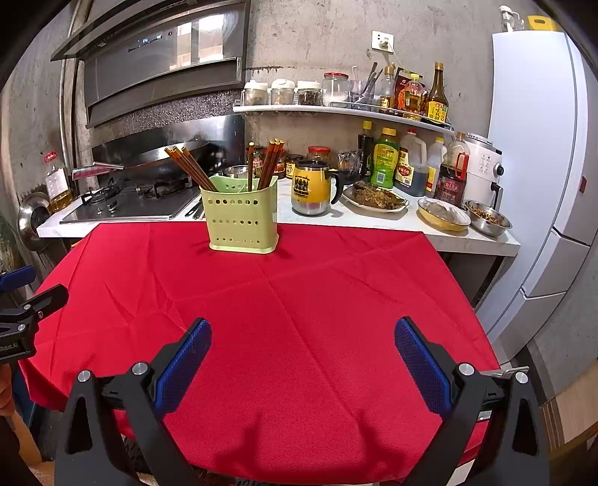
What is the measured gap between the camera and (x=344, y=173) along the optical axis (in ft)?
2.657

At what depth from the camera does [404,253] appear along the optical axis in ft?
1.532

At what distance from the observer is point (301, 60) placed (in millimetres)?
628

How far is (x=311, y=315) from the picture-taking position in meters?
0.330

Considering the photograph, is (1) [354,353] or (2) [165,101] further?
(2) [165,101]

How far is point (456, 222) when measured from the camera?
550 mm

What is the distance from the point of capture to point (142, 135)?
77.2 centimetres

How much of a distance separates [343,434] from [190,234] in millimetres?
498

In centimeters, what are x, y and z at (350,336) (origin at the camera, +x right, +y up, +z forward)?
(6.7, -11.1, 30.0)

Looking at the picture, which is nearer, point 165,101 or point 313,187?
point 313,187

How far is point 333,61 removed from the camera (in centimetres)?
62.5

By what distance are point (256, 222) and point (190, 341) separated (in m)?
0.347

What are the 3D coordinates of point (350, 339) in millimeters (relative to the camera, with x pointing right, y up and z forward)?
(67, -115, 296)

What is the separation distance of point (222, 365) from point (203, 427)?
0.287 ft

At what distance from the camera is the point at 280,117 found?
772 mm

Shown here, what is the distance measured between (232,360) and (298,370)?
0.278 ft

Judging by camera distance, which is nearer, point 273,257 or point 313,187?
point 273,257
